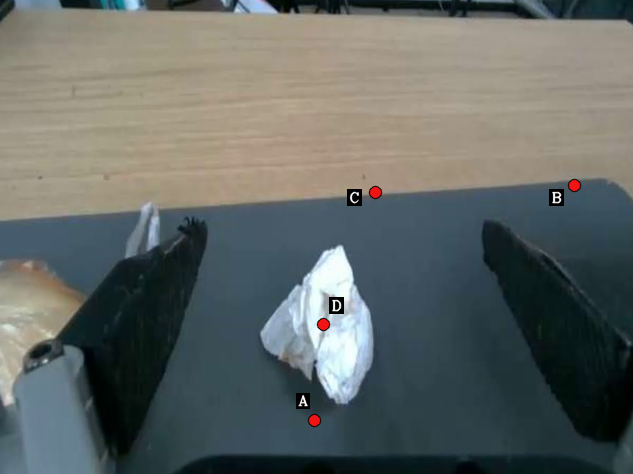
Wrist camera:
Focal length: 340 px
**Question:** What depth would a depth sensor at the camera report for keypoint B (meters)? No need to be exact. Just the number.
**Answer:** 0.28

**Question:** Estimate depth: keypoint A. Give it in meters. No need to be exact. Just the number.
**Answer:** 0.16

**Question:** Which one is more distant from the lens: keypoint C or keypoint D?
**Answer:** keypoint C

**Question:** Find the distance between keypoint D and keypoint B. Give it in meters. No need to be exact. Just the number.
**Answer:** 0.26

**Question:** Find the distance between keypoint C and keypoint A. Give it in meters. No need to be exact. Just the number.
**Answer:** 0.14

